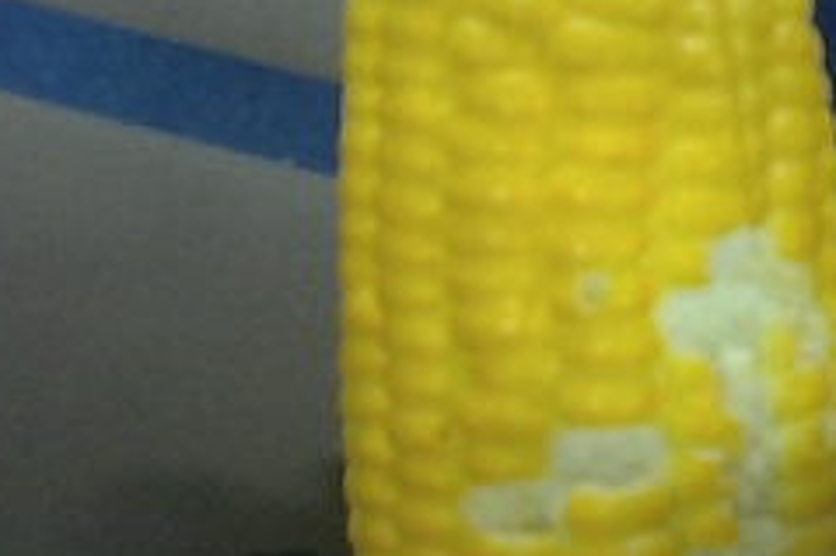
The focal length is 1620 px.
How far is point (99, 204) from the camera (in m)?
0.171
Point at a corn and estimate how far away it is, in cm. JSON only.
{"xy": [620, 477], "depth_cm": 12.6}
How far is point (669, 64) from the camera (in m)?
0.127
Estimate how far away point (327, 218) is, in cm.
17.1
